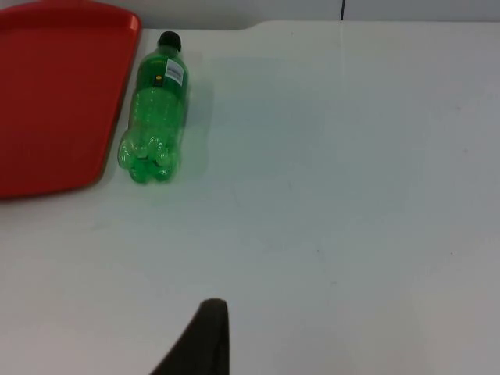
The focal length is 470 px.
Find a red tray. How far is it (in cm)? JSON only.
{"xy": [68, 50], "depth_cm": 67.9}
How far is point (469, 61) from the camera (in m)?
0.635
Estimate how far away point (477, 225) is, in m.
0.464
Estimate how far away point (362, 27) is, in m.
0.696
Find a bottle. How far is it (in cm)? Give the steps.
Location: (150, 144)
Edge pixels: (131, 104), (184, 110)
Apparent size = √((184 - 131)² + (110 - 104)²) = 53 px
Actual size ≈ 5.9 cm
Distance from the camera = focal length · actual size / apparent size = 470 · 5.9 / 53 = 52.3 cm
